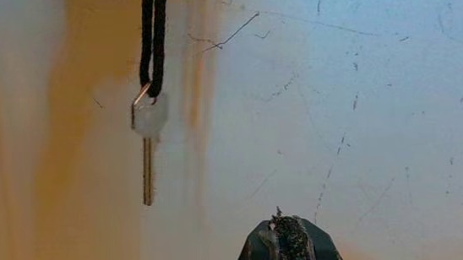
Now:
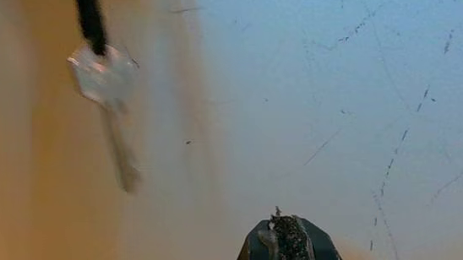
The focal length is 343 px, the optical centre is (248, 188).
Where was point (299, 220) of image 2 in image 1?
on the gripper
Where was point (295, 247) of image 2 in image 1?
on the gripper
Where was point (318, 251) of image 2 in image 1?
on the gripper
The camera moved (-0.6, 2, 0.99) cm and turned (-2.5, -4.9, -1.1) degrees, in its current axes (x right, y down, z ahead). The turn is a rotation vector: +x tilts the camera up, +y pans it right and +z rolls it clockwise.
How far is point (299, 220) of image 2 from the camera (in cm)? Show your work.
In image 1: it moves with the camera, so can't triangulate
Estimated depth ≈ 9.2 cm
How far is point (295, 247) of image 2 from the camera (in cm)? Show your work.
In image 1: it moves with the camera, so can't triangulate
Estimated depth ≈ 8.1 cm
